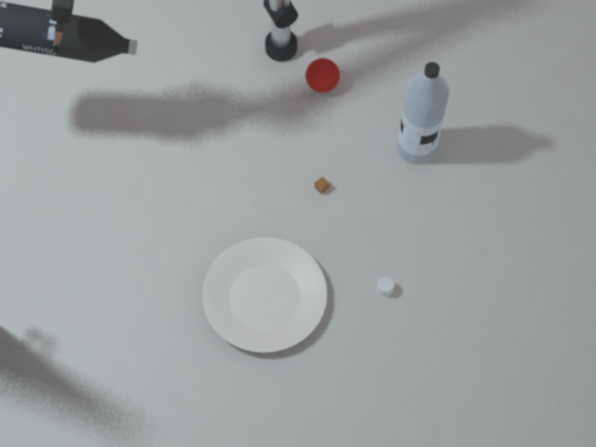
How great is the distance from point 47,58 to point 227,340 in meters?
0.838

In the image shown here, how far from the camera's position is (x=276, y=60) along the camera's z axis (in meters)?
2.561

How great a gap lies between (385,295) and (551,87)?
664 mm

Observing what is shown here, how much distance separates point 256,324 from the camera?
2.266 m

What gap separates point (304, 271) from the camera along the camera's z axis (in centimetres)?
231.1

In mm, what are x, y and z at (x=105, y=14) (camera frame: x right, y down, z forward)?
(-460, -500, 2624)

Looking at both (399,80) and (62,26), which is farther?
(399,80)

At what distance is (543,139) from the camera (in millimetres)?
2474

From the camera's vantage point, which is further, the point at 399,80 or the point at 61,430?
the point at 399,80

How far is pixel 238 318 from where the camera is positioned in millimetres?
2273

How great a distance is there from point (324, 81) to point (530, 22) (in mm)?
541

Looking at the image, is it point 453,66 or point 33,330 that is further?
point 453,66

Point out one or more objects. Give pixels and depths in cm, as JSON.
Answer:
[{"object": "bottle", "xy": [423, 115], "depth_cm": 226.4}]

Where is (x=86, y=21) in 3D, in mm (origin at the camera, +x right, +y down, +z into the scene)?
(-416, -396, 2152)

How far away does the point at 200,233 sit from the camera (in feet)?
7.757

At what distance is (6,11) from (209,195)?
0.583 meters

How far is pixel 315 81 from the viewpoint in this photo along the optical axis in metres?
2.475

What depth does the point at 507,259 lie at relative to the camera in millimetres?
2340
